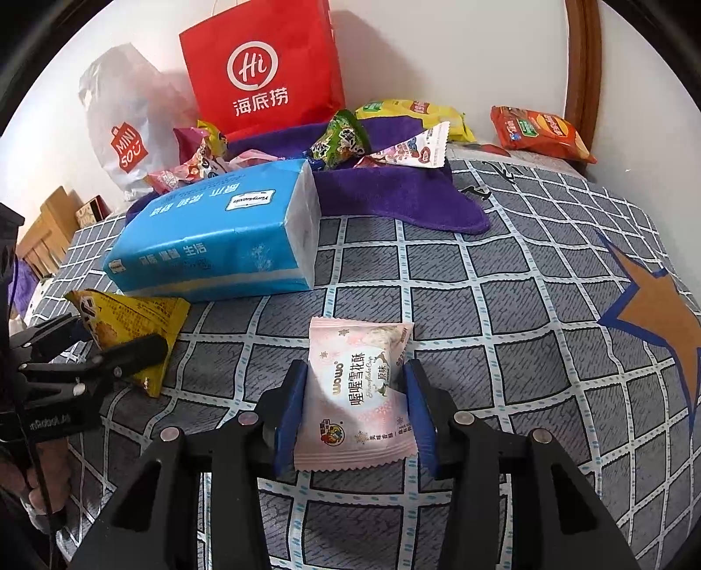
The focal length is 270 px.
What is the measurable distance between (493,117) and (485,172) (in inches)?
9.66

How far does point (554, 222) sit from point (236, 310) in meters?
0.260

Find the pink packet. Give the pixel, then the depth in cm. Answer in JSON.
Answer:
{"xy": [357, 394], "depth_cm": 10.1}

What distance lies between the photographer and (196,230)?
0.125 m

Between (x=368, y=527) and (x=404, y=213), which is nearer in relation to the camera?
(x=368, y=527)

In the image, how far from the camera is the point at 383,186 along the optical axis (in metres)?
0.188

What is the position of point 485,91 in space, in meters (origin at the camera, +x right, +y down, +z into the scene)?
(0.239, -0.380, 0.347)

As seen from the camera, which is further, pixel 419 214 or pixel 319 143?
pixel 319 143

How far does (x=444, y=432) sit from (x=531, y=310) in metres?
0.099

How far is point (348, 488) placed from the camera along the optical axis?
8.6 cm

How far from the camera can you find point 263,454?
6.6 centimetres

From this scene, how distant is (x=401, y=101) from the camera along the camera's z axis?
0.353 metres

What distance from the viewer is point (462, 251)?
170mm

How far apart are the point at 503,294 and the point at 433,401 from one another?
0.088 meters

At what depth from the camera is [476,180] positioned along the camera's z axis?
0.751 feet

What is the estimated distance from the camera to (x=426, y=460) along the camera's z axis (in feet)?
0.234

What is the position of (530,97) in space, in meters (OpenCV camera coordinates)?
(0.337, -0.388, 0.328)

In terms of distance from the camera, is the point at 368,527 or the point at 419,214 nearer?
the point at 368,527
